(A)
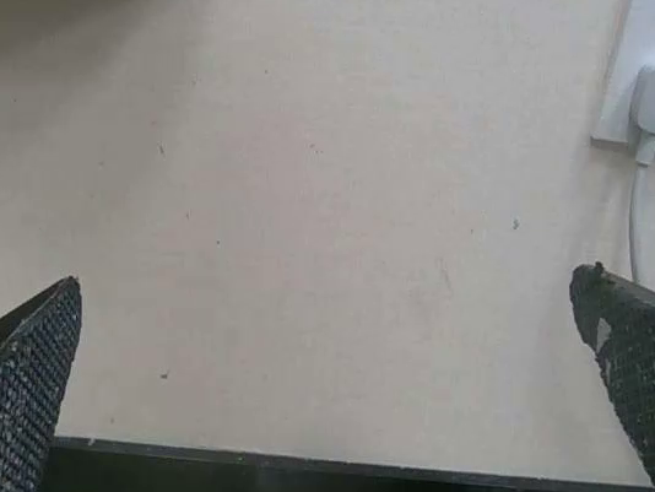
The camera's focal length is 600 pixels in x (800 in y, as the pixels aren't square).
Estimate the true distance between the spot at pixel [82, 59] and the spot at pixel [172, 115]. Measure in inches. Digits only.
2.7
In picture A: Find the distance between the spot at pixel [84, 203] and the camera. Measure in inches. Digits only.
17.5
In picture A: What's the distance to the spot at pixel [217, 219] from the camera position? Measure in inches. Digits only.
17.9
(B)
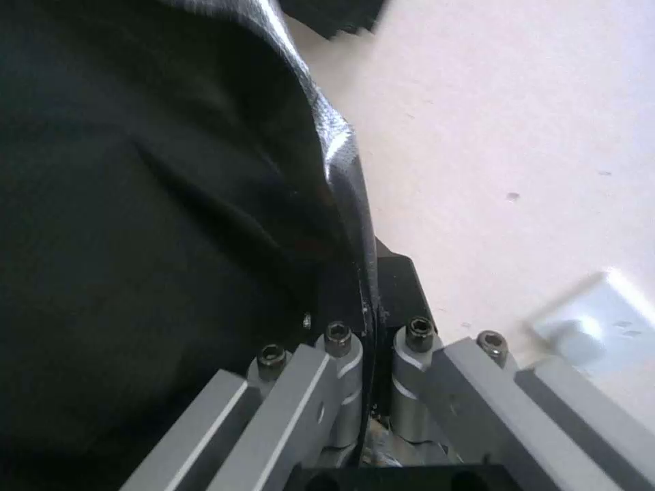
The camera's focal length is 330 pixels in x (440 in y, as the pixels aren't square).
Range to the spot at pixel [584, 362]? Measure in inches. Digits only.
15.3
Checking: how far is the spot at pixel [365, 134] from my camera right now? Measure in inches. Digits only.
13.6
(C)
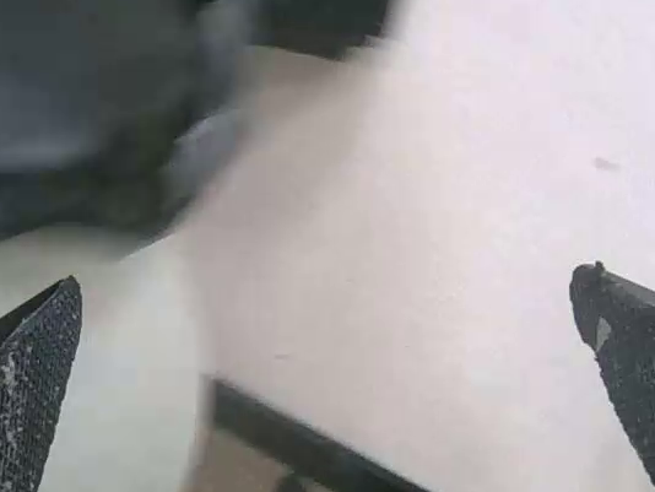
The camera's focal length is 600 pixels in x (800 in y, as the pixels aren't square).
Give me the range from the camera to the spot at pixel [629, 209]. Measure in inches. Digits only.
18.8
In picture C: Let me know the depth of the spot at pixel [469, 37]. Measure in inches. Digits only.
18.1
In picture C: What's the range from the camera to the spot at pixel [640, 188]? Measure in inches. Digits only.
18.5
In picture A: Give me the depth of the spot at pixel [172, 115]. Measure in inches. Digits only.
16.8
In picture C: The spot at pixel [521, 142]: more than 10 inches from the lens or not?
yes
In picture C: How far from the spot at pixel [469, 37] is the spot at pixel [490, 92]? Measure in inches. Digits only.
1.4
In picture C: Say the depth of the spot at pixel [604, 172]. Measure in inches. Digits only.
18.6
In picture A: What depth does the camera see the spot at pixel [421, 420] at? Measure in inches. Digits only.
20.9
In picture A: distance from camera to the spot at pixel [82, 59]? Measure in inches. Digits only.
16.1
